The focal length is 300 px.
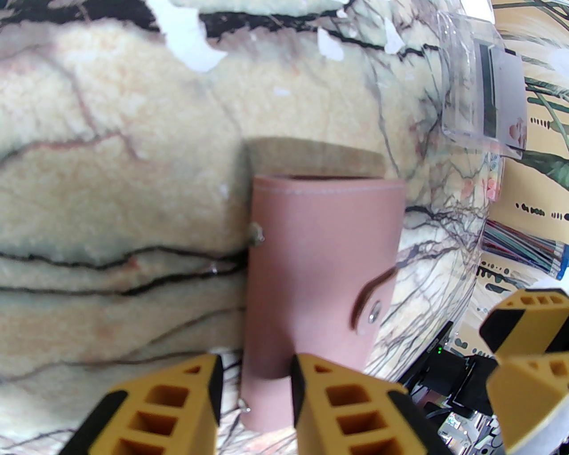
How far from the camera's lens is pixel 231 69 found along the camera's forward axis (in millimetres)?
74

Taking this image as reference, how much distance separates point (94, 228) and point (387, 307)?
0.394 ft

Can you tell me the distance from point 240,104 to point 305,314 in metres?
0.065

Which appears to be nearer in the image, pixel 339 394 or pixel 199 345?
pixel 339 394

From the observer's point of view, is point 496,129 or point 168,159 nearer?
point 168,159

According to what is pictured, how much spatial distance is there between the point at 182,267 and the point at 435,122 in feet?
0.603

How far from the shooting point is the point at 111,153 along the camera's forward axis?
0.203 ft

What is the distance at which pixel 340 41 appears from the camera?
0.096 meters

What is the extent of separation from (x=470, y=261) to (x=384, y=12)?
1.407 feet

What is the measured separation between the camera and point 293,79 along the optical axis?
0.087m

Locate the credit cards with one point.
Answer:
(506,100)

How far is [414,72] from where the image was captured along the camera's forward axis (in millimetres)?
136

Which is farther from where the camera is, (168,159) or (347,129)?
(347,129)

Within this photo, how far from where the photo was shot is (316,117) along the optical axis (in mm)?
97

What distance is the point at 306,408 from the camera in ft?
0.208

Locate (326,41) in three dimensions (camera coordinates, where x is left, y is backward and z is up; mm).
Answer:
(-25, -92, 65)

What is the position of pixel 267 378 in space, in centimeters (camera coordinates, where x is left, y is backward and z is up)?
(-0.4, -9.2, -5.5)

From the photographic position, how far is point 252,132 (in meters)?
0.083
